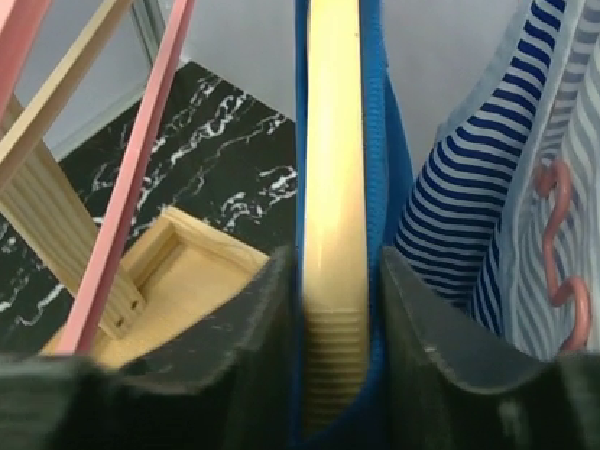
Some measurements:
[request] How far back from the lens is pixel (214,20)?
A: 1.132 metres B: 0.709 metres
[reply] B
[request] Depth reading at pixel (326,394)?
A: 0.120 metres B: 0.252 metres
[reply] A
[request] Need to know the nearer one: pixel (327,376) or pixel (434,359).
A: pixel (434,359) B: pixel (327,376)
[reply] A
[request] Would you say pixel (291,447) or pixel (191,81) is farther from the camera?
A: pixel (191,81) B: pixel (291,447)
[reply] A
